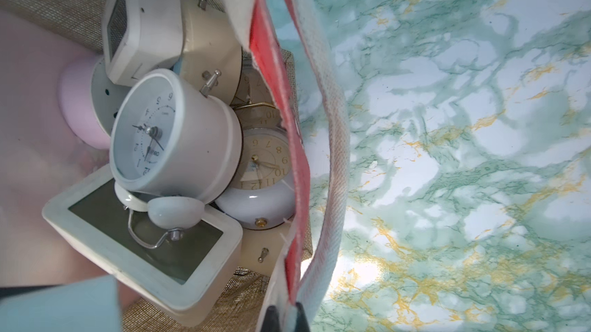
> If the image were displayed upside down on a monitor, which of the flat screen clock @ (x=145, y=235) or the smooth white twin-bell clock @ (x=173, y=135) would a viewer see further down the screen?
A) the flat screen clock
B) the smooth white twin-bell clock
B
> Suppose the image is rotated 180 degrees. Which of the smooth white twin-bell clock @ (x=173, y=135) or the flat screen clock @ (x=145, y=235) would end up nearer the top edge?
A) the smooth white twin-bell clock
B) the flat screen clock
B
